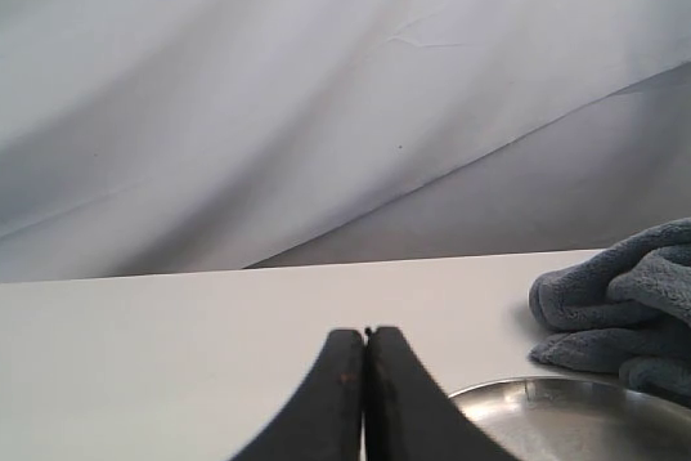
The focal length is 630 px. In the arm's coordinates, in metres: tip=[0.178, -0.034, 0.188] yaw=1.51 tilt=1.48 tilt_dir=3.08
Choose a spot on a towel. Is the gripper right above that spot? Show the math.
Towel: at (668, 309)
Going straight down, the gripper lands: below the image
Offset right in the image ~ 0.148 m
Offset up in the image ~ 0.169 m
Image right, in the arm's axes = (cos(yaw), sin(yaw)) = (cos(1.51), sin(1.51)) = (0.061, 0.998)
Image up, in the arm's axes = (-sin(yaw), cos(yaw)) = (-0.998, 0.061)
Move = offset right * image right + offset up * image up = 0.148 * (0.061, 0.998) + 0.169 * (-0.998, 0.061) = (-0.160, 0.158) m
New position = tip + move = (0.178, -0.034) + (-0.160, 0.158) = (0.018, 0.124) m
Length of the move = sqrt((-0.160)**2 + 0.158**2) = 0.225 m
Lined up (within 0.02 m)? 0.225 >= 0.02, so no
